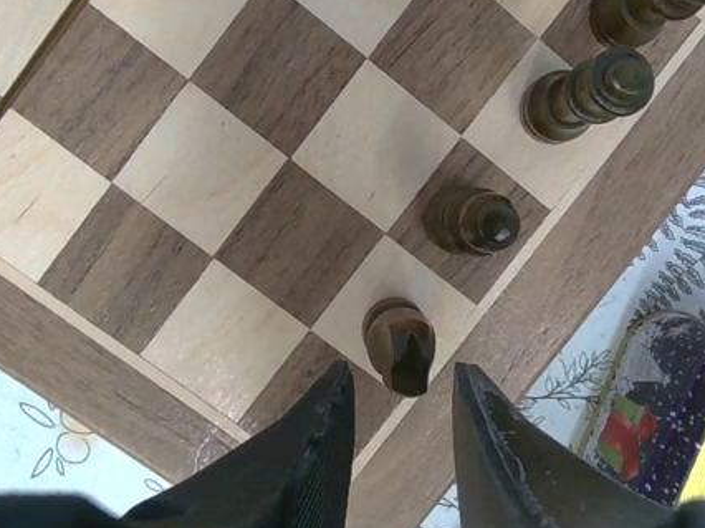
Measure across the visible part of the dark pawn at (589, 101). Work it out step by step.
Real span ≈ 1.2 cm
Edge pixels: (576, 67), (598, 123)
Apparent span = √((598 − 576)² + (123 − 67)²) = 60 px
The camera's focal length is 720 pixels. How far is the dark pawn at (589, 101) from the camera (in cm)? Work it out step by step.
Distance = focal length × real span ÷ apparent span = 720 × 1.2 ÷ 60 = 14.4 cm
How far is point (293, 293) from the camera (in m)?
0.179
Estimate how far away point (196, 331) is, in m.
0.178
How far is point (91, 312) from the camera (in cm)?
17.5
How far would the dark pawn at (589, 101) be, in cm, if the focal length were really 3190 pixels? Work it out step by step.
Distance = focal length × real span ÷ apparent span = 3190 × 1.2 ÷ 60 = 63.8 cm
